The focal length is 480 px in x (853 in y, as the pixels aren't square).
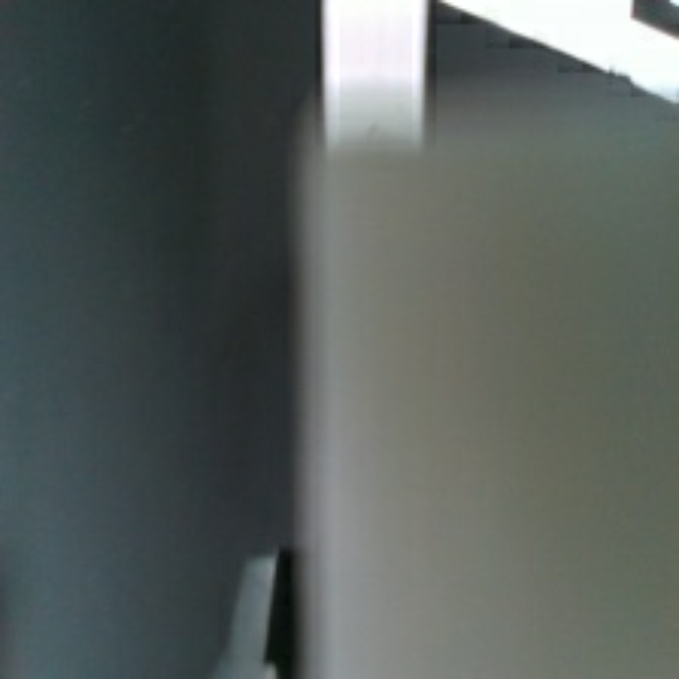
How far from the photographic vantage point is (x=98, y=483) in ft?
0.474

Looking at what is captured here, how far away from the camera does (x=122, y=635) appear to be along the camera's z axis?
14.6cm

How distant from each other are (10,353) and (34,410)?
12 mm

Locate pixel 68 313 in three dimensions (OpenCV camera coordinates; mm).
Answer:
(-82, -3, 143)

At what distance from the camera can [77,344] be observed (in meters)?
0.143

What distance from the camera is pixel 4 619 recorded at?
0.143 meters

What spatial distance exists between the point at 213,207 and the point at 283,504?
0.182 ft

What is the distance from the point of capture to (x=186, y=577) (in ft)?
0.481

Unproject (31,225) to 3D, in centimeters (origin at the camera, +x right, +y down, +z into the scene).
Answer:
(-9.2, -1.8, 14.2)

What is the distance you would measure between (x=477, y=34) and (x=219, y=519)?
116 mm

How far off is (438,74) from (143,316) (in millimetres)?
99

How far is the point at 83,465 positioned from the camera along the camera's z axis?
14.4cm

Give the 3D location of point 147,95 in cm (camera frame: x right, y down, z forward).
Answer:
(-5.9, -4.0, 14.4)

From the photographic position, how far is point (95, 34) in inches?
5.61

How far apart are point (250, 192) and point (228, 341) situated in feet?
0.087

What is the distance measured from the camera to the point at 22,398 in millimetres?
142

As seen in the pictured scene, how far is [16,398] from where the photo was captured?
0.467 feet
